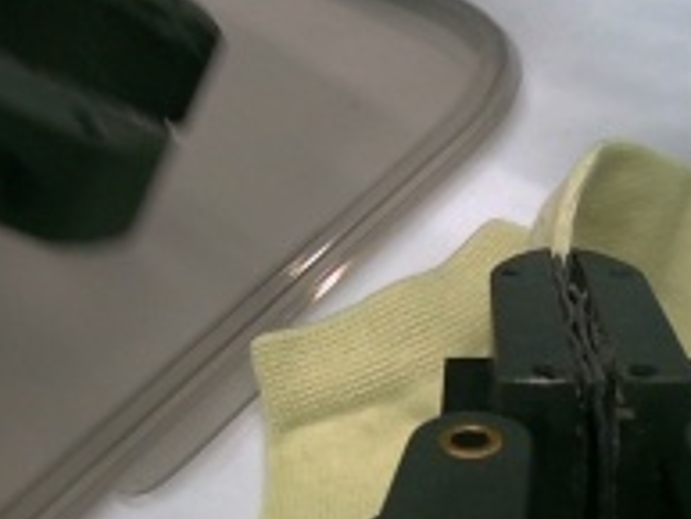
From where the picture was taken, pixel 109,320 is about 18.4 cm away.
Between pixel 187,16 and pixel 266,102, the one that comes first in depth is pixel 187,16.
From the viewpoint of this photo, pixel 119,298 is 18.7 cm away.
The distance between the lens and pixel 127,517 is 15.2 cm.
